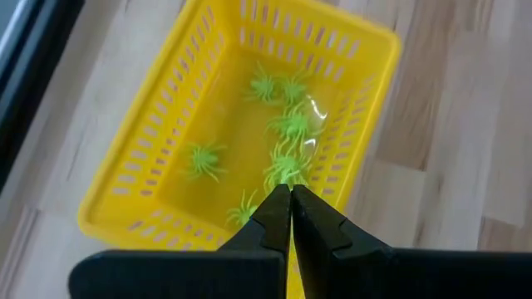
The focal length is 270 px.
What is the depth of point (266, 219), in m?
0.07
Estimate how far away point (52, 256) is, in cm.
17.3
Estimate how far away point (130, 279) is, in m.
0.04
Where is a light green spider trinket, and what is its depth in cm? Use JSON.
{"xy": [204, 157], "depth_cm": 17.9}
